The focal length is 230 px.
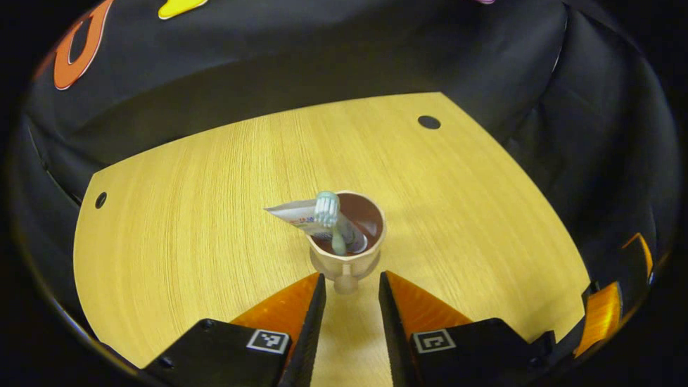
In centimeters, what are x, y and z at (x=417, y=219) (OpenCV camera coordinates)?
(9.3, 3.9, 27.4)

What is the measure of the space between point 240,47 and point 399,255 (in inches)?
14.31

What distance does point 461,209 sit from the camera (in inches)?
11.16

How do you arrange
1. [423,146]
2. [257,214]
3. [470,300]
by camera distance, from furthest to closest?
1. [423,146]
2. [257,214]
3. [470,300]

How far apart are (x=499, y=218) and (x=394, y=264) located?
0.592ft

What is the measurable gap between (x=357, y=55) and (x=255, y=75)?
15.9 centimetres

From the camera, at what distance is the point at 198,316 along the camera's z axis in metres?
0.176

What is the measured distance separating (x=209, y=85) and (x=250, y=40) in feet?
0.338

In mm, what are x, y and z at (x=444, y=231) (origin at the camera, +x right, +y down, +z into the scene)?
(126, 55, 258)

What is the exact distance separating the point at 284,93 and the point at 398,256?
314 millimetres

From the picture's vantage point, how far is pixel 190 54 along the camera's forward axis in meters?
0.198

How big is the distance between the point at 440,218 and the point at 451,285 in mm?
103

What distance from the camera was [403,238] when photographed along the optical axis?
10.02 inches

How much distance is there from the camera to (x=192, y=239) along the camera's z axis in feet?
0.818

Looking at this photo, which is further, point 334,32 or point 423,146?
point 423,146

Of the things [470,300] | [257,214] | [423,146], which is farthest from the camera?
[423,146]

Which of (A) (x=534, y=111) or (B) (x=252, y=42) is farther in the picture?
(A) (x=534, y=111)

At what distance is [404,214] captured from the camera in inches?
11.10

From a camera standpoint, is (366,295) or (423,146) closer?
(366,295)

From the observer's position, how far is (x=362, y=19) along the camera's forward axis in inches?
8.83

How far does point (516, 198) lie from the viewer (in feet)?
0.969

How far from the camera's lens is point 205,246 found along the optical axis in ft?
0.797

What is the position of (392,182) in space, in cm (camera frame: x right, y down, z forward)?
(7.1, -1.8, 32.5)
